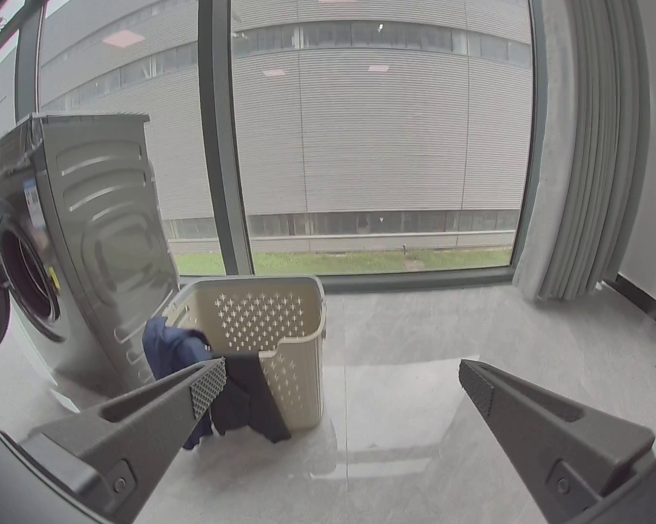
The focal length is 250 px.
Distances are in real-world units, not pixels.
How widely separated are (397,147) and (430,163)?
0.556 ft

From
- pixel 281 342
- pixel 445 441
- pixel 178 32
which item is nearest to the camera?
pixel 281 342

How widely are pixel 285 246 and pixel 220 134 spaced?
58.7 cm

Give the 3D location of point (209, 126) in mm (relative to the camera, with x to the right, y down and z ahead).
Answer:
(-461, -513, 834)

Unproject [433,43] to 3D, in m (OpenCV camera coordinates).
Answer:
(0.439, -0.903, 0.768)

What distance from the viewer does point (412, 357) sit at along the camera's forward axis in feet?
2.743

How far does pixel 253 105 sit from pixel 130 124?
53.1 cm

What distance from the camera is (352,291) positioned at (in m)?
1.223

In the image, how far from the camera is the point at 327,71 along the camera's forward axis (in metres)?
0.853

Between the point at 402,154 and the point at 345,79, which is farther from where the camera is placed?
the point at 402,154

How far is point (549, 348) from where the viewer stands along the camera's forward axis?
74.6cm

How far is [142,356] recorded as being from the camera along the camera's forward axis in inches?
25.70

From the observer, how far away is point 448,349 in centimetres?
84.5

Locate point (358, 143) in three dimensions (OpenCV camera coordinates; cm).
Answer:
(12.8, -50.3, 99.1)

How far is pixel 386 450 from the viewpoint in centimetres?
55.6

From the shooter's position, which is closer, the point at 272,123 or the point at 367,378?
the point at 367,378

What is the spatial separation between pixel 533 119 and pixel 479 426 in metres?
1.306

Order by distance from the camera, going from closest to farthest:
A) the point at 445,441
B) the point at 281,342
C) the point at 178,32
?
the point at 281,342 → the point at 445,441 → the point at 178,32

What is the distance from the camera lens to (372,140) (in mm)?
983

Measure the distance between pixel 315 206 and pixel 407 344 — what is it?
0.701 m

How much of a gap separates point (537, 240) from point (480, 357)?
593mm

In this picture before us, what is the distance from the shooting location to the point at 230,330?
0.748 m

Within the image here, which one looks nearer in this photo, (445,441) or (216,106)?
(445,441)
